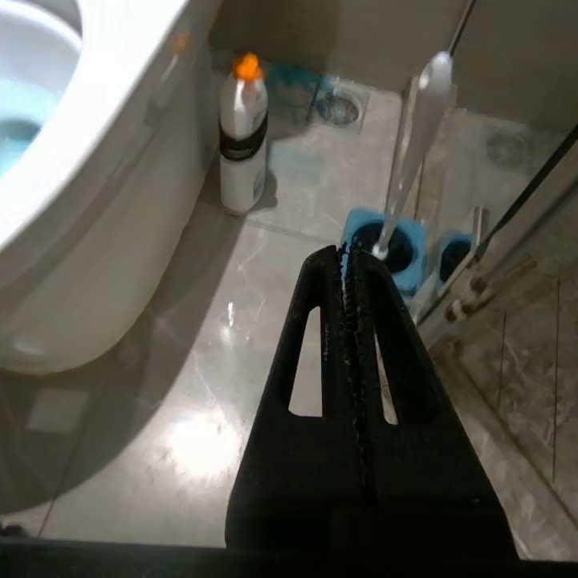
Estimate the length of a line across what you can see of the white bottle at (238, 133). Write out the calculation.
Real span ≈ 6.2 cm
Endpoints: (221, 133), (266, 133)
Span in the image = 266 - 221 = 45 px
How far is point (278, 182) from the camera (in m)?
0.874
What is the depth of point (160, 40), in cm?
42.8
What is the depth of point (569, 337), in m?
0.782
